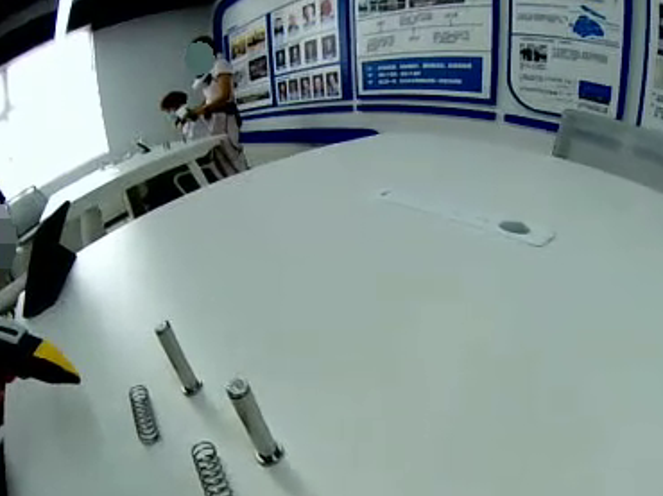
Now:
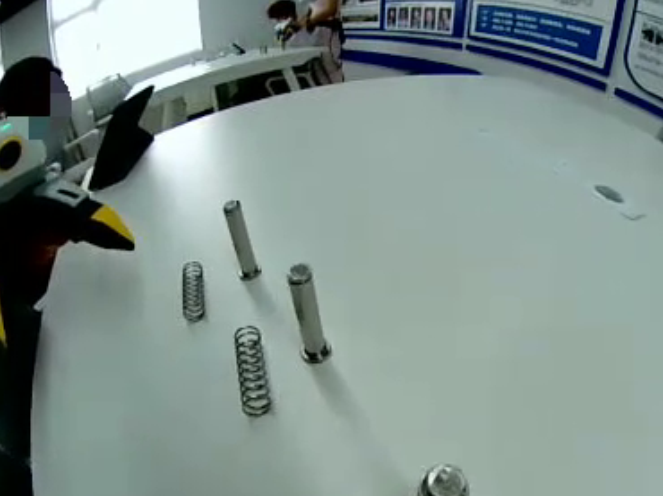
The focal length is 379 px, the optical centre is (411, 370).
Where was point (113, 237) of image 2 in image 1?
[58, 372]
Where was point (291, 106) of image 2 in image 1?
[199, 205]
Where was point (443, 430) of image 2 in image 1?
out of view
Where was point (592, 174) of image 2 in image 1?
[497, 212]
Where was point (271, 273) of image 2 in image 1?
[211, 381]
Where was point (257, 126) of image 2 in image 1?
[171, 231]
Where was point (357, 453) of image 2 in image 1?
out of view
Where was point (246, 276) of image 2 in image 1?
[189, 392]
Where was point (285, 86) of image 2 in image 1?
[193, 181]
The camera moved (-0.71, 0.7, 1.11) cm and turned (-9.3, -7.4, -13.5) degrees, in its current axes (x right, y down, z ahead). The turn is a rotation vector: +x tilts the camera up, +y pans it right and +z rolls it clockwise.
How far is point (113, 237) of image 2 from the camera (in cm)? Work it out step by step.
In image 1: (58, 372)
Lens distortion: too large to triangulate
Depth ≈ 19.9 cm
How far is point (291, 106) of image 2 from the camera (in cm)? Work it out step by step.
In image 1: (199, 205)
Lens distortion: too large to triangulate
Depth ≈ 53.9 cm
